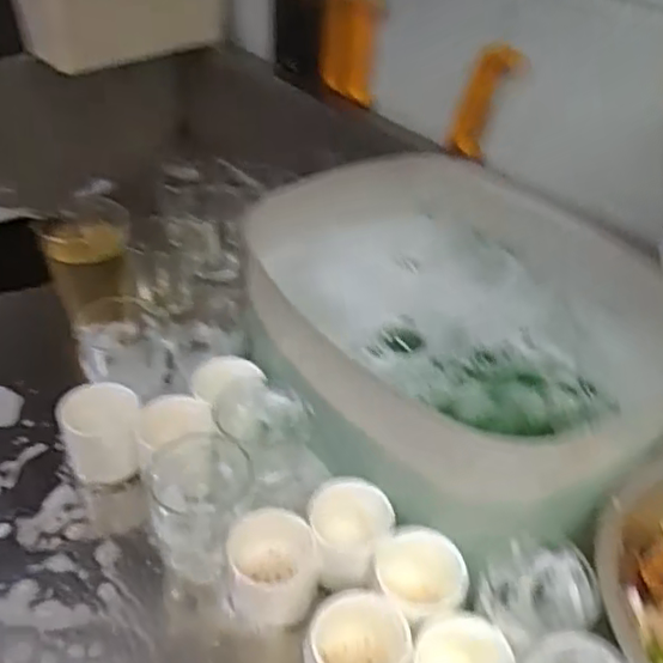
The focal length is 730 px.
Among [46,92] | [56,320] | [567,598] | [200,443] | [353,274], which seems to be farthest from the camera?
[46,92]

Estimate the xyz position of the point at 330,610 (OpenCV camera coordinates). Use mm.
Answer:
(0, 194, 510)

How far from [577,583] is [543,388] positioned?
153 millimetres

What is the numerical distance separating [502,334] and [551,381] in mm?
80

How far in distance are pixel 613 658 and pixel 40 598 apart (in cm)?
41.4

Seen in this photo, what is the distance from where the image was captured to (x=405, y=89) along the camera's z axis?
0.914 meters

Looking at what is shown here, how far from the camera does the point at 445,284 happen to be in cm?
69.3

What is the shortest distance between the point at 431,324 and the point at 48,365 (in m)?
0.392

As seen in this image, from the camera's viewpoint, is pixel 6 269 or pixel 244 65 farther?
pixel 244 65

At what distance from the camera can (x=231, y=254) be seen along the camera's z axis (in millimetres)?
924

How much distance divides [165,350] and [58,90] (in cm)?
44.5

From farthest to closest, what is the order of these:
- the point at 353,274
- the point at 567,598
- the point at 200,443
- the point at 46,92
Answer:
the point at 46,92, the point at 353,274, the point at 200,443, the point at 567,598

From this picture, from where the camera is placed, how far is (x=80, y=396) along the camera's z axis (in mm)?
630

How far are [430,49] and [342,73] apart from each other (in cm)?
13.9

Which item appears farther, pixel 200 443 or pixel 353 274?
pixel 353 274

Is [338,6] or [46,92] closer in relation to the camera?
[338,6]

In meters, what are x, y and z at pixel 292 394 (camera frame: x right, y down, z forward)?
(-0.034, 0.055, 0.639)

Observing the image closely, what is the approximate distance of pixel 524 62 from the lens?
0.687 metres

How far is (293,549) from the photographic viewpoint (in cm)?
55.0

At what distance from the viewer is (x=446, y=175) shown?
75.1cm

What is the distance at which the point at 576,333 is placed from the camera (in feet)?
2.114

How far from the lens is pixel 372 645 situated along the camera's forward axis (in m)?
0.530

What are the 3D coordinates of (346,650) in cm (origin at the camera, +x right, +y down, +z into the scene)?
(1.1, 23.1, 53.2)
